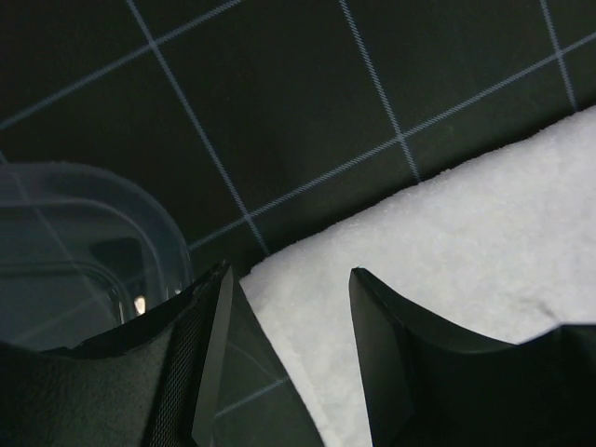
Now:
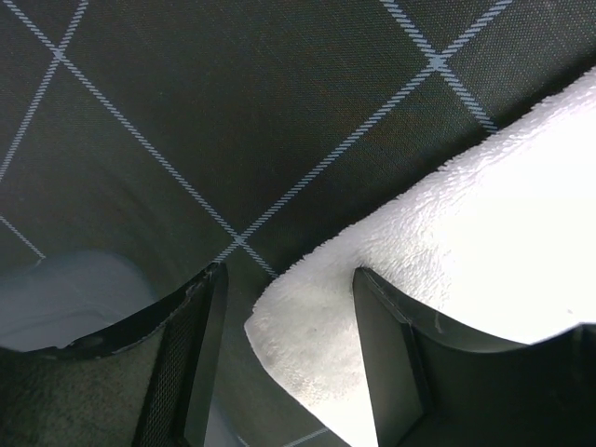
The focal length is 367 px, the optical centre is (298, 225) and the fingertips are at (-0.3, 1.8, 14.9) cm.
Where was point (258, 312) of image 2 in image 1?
[255, 275]
